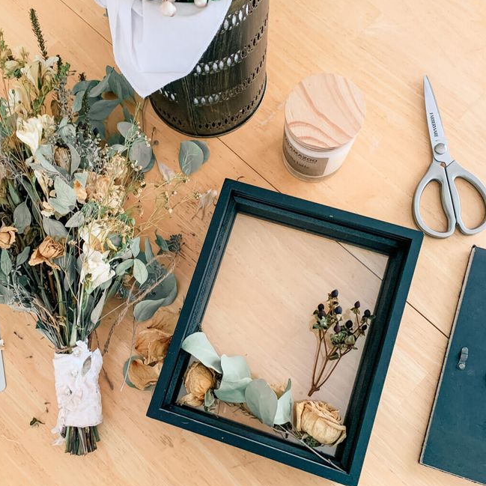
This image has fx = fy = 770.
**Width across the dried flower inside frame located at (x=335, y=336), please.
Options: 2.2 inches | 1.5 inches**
2.2 inches

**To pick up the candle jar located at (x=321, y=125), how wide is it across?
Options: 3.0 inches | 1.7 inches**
3.0 inches

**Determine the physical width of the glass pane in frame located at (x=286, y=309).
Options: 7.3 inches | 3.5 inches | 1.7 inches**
7.3 inches

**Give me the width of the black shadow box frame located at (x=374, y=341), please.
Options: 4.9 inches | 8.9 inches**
8.9 inches

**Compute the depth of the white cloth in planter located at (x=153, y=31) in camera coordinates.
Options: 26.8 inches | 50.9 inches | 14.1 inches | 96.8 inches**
26.8 inches

